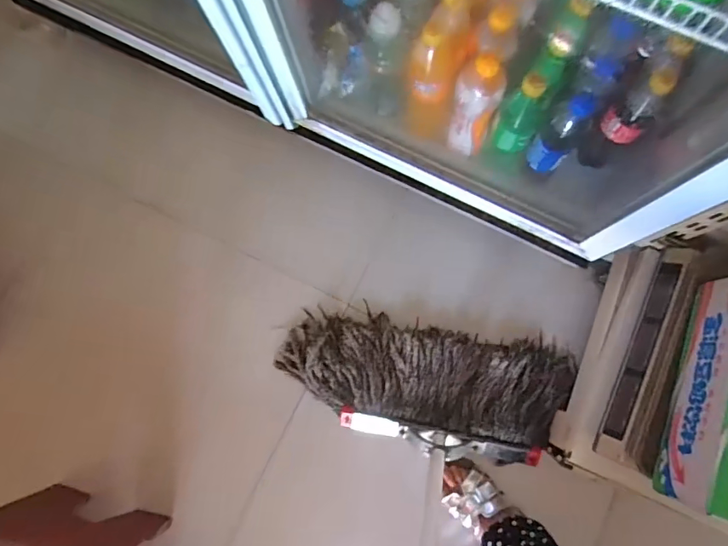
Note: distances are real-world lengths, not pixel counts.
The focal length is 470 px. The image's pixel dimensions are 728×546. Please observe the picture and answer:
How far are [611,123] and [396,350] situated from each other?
1.726 ft

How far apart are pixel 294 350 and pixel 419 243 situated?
0.345 m

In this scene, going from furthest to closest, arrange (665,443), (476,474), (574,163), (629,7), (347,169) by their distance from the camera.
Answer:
(347,169) > (476,474) > (574,163) > (665,443) > (629,7)

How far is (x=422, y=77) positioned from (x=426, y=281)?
0.446 meters

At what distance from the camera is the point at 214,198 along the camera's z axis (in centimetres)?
109.8

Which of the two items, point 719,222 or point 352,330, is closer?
point 719,222

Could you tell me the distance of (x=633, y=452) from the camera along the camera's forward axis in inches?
24.74

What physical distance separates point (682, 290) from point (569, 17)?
1.386 feet

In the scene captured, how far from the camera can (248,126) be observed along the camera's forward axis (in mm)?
1060

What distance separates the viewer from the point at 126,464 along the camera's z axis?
95.9cm

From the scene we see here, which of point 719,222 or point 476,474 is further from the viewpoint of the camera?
point 476,474

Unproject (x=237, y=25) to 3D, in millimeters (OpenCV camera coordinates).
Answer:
(-154, -304, 602)

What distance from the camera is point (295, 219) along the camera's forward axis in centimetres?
107.4

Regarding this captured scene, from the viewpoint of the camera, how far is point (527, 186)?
0.800m

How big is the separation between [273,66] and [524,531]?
826 mm

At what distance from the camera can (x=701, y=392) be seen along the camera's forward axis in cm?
55.8

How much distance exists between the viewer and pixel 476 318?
3.078 feet

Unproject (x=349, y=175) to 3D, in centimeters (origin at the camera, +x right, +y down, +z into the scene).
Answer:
(-2.8, -21.5, 104.9)

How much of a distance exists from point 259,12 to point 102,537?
0.891 metres

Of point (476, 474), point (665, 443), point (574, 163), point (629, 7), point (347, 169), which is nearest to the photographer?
point (629, 7)

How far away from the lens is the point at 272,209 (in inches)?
42.57

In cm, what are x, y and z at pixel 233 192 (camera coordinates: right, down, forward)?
(-28.6, -17.9, 109.4)

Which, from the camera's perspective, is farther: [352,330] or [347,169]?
[347,169]
